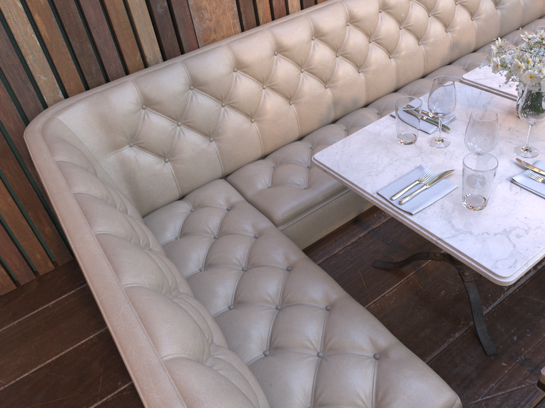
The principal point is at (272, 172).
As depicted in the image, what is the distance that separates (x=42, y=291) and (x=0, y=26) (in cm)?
125

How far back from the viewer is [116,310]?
104cm

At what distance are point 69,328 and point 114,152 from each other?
81 centimetres

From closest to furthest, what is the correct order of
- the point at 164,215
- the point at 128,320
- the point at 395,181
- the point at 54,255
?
the point at 128,320 < the point at 395,181 < the point at 164,215 < the point at 54,255

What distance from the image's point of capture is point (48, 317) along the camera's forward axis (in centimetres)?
217

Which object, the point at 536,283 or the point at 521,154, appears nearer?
the point at 521,154

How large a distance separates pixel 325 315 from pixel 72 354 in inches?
44.4

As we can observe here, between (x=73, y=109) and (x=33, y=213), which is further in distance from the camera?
(x=33, y=213)

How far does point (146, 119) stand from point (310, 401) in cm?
133

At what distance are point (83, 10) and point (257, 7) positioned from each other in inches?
33.8

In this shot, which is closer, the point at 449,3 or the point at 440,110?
the point at 440,110

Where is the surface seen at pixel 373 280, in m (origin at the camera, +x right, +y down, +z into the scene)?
(0.45, 0.48, 2.07)

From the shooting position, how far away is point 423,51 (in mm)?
2839

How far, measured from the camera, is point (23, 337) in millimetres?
2099

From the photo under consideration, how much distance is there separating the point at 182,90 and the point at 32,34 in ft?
2.09

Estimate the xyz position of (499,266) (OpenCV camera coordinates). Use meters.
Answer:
(0.58, 0.24, 1.21)

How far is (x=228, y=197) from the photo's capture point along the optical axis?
7.20ft

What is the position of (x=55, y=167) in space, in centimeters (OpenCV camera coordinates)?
(-73, -2, 157)

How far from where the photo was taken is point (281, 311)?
5.44 ft

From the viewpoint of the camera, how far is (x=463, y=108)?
184cm

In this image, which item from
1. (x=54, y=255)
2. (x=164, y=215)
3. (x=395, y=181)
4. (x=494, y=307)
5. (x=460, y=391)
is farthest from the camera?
(x=54, y=255)

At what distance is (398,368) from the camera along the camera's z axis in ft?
4.60

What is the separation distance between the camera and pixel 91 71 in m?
2.09
